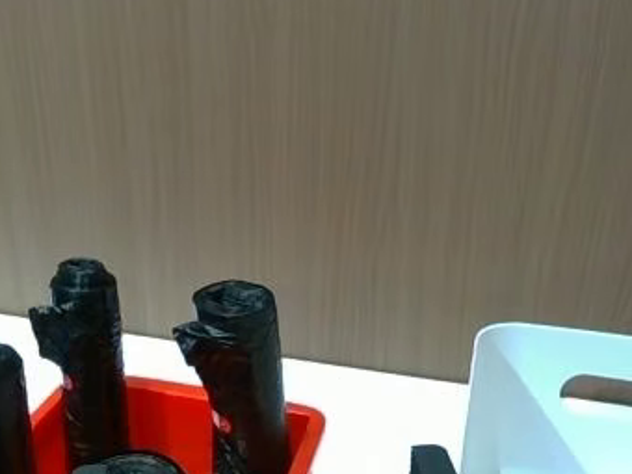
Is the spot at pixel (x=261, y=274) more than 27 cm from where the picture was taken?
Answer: Yep.
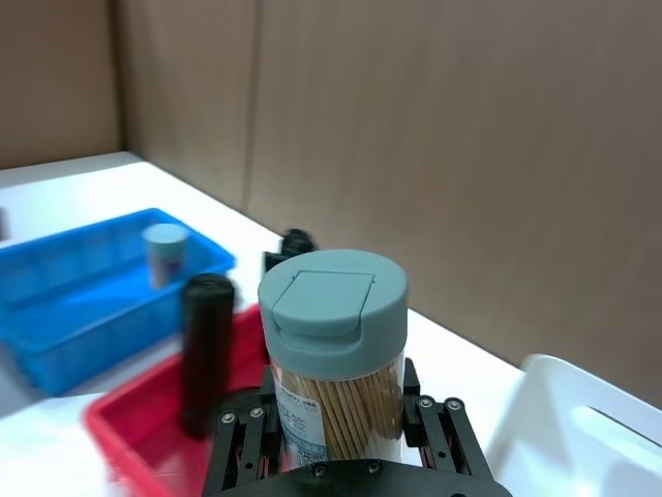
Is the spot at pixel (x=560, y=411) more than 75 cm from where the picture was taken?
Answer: Nope.
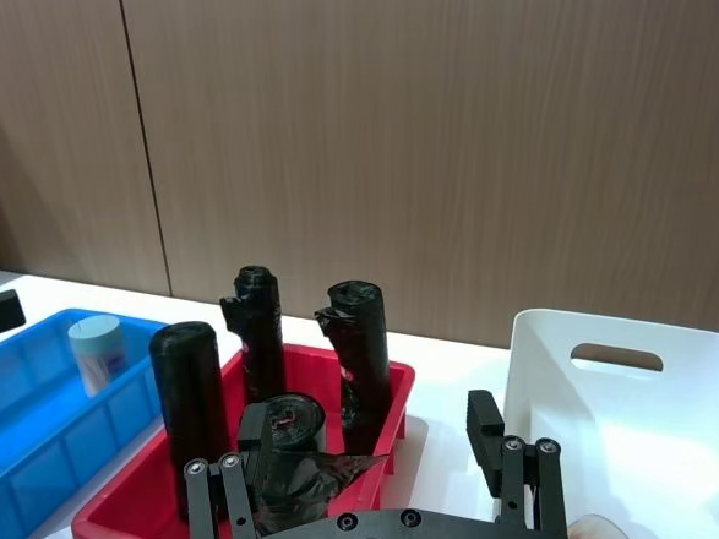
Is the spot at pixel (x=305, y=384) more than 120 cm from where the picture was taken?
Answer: Nope.
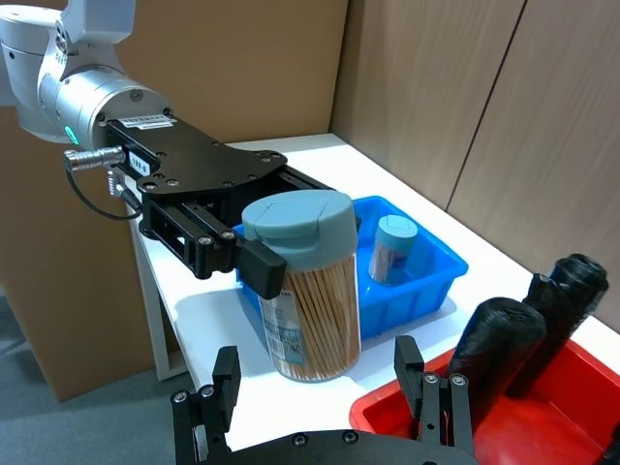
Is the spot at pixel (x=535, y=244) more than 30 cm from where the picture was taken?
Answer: Yep.
